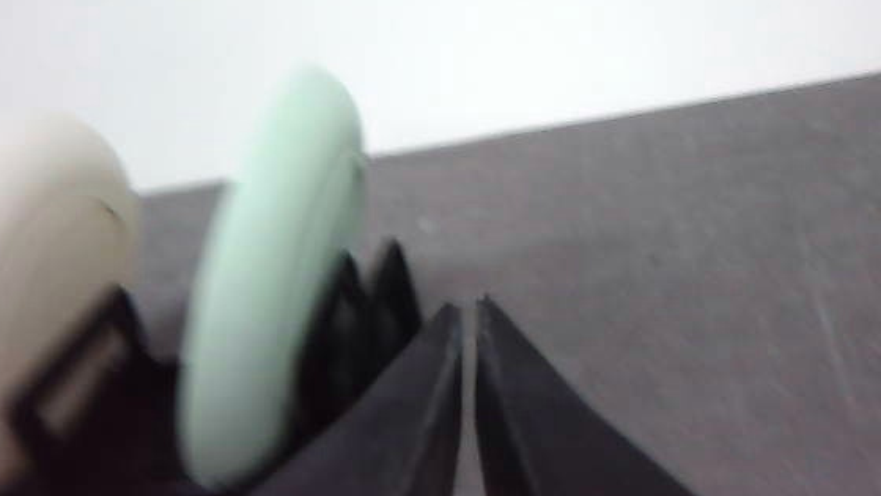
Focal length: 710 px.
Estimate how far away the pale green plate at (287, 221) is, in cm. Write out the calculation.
Real size ≈ 18.0 cm
Opposite edges: (198, 482), (333, 79)
Size in the image = √((333 − 198)² + (482 − 79)²) = 425 px
Depth = focal length × real size / size in the image = 710 × 18.0 / 425 = 30.1 cm
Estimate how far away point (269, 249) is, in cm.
26.8
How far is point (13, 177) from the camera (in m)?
0.322
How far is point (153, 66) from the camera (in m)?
0.761
